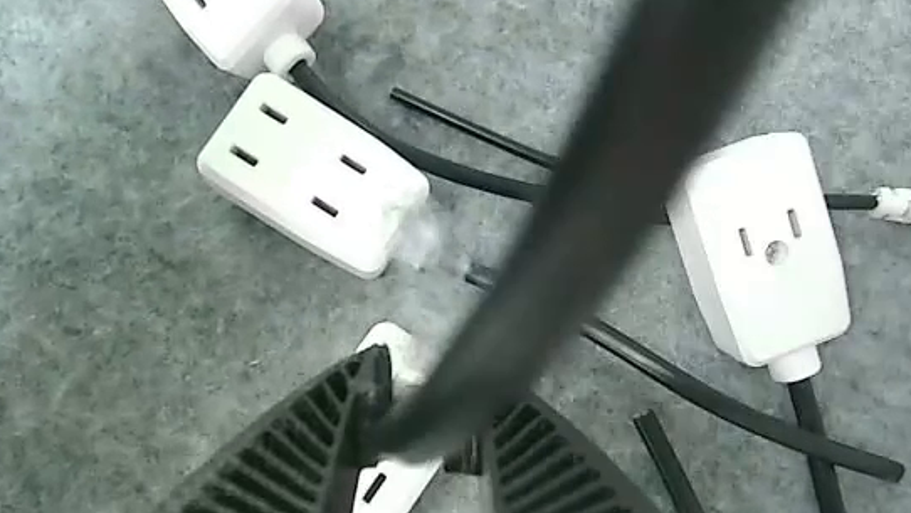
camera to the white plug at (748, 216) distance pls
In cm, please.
17.2cm.
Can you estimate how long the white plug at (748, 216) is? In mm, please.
58mm.
